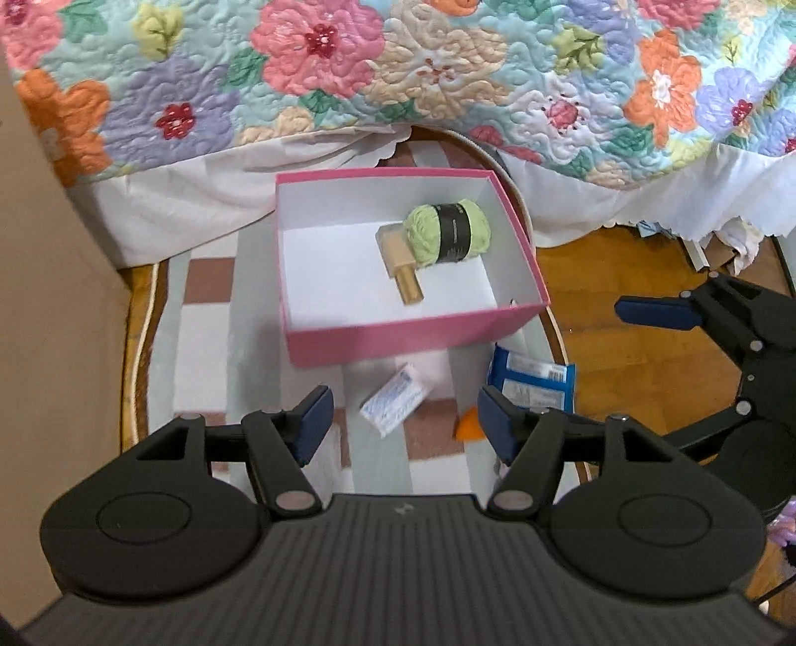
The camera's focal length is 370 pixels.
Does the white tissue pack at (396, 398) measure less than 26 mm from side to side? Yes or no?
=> No.
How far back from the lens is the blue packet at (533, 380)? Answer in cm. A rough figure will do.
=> Depth: 43 cm.
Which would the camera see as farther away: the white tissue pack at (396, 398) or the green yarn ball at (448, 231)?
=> I think the green yarn ball.
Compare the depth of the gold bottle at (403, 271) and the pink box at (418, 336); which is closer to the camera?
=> It's the pink box.
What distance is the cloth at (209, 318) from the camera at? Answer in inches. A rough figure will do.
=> The cloth at (209, 318) sits about 16 in away.
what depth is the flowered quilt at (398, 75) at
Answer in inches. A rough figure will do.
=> The flowered quilt at (398, 75) sits about 14 in away.
